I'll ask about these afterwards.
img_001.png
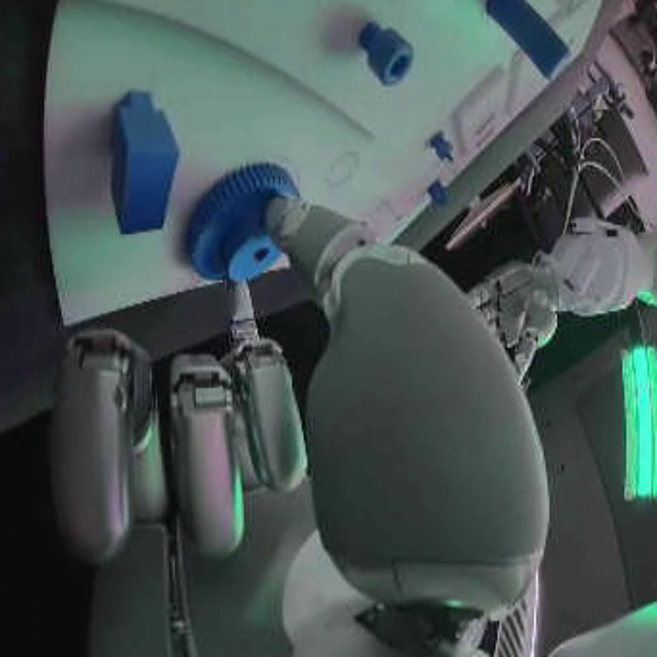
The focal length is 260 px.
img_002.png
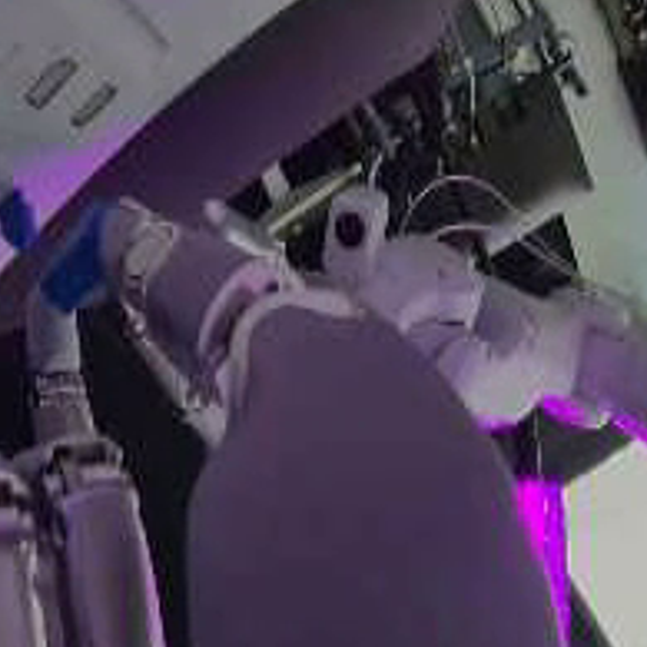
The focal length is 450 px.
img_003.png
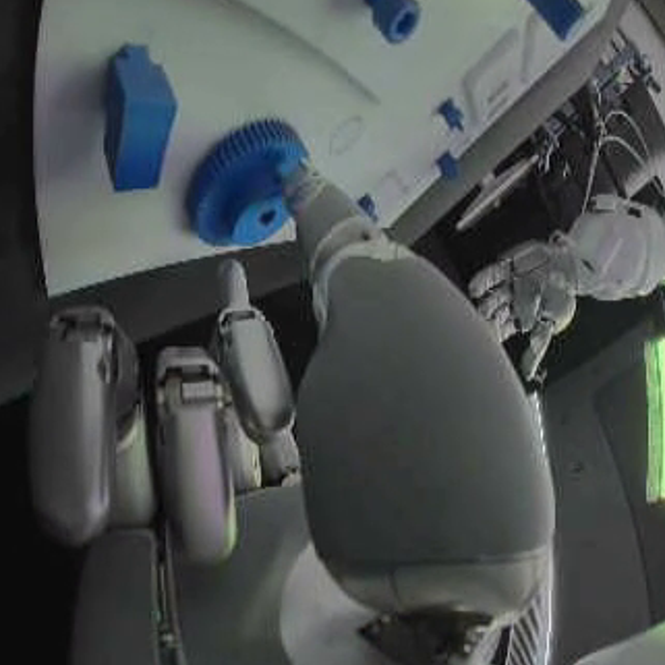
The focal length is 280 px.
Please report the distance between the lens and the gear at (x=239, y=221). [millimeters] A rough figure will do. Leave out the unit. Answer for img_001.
106

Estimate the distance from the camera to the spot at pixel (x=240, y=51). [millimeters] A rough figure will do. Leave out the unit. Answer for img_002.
270

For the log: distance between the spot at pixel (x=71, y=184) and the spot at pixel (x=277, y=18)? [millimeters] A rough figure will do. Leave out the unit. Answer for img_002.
156

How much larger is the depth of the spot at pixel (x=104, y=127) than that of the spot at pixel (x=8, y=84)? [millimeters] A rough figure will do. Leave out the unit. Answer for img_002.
86

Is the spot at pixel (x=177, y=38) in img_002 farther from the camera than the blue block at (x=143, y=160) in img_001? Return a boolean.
True

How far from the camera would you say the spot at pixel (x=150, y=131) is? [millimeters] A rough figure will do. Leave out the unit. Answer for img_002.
281

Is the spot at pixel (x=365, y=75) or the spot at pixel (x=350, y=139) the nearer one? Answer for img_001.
spot at pixel (x=365, y=75)

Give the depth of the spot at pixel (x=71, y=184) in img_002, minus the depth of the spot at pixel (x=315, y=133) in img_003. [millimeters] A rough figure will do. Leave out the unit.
124

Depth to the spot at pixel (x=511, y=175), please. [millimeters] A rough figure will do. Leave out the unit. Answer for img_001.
1248

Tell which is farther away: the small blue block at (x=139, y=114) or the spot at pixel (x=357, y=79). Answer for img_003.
spot at pixel (x=357, y=79)

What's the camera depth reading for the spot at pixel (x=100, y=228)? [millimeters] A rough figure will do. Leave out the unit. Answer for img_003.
83

